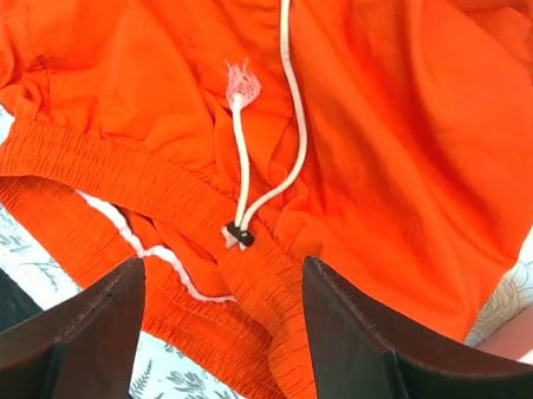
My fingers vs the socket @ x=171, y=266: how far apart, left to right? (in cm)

Not in the image

At which pixel can you see the red-orange shorts, and how far away, in cm?

x=144, y=50, 33.8 centimetres

